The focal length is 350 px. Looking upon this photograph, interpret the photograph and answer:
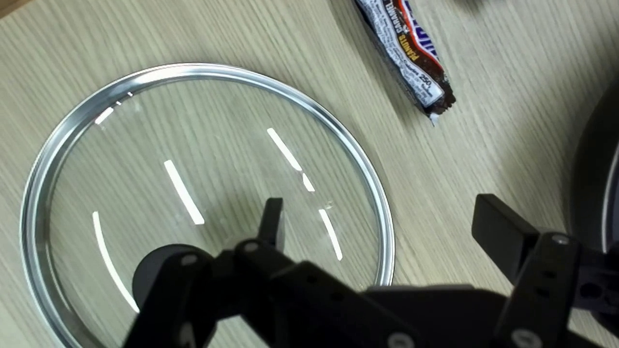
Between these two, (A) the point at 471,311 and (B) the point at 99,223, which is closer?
(A) the point at 471,311

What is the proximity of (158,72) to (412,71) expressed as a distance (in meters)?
0.176

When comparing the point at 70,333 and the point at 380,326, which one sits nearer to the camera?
the point at 380,326

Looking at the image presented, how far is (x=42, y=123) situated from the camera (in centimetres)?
26.4

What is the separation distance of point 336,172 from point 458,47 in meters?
0.124

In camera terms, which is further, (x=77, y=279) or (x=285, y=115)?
(x=77, y=279)

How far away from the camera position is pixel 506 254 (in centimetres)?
13.3

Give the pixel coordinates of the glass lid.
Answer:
[218, 120]

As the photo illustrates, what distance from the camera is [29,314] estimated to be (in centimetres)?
29.0

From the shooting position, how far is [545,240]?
108mm

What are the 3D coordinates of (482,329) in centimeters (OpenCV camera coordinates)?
(3.8, 3.6, 8.0)

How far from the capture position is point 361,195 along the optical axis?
10.52 inches

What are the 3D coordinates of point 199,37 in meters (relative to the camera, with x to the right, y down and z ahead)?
(-0.081, -0.094, 0.251)

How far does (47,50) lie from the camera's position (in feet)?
0.835

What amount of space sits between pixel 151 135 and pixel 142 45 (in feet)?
0.210

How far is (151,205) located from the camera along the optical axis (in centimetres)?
27.2

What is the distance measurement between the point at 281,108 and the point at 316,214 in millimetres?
84

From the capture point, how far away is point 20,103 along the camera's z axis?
0.261 m
